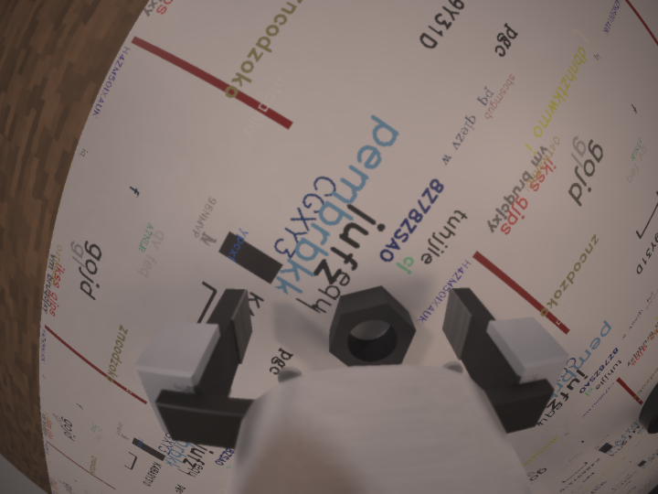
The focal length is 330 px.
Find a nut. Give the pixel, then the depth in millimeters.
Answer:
[366, 310], 124 millimeters

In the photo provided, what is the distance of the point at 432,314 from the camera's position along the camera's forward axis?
14.3cm

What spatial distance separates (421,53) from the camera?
110 mm

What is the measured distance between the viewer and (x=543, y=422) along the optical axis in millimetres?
171

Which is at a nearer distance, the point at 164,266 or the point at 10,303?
the point at 164,266

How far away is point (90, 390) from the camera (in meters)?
0.167

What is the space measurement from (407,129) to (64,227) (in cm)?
17.5

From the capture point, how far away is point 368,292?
136 millimetres

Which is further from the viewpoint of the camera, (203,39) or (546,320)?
(546,320)

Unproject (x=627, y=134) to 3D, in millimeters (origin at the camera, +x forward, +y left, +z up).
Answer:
(114, -158, 59)

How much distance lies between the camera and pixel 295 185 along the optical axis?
12.7cm

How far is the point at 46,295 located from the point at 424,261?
217mm

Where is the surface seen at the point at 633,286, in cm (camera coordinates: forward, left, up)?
(14.0, -19.1, -2.5)

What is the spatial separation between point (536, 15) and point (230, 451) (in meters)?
0.296

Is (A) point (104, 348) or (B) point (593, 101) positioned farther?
(A) point (104, 348)

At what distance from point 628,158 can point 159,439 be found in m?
0.336

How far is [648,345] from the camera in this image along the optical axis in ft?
0.507

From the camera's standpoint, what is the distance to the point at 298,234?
13.3 centimetres
